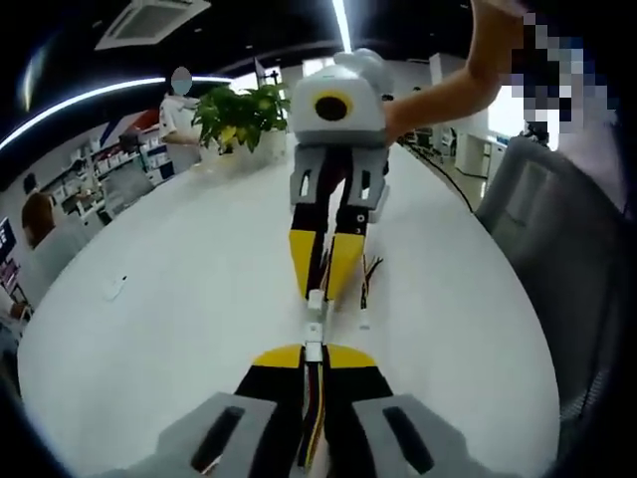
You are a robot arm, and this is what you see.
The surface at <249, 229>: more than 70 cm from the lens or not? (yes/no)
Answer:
No
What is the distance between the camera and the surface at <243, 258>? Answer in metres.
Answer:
Roughly 0.264 m
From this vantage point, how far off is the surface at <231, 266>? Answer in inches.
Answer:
Roughly 9.9 in
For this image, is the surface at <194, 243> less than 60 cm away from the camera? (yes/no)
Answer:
Yes
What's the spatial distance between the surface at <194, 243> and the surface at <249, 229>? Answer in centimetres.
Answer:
Roughly 10.1 cm
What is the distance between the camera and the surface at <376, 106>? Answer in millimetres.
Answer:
Roughly 123 mm
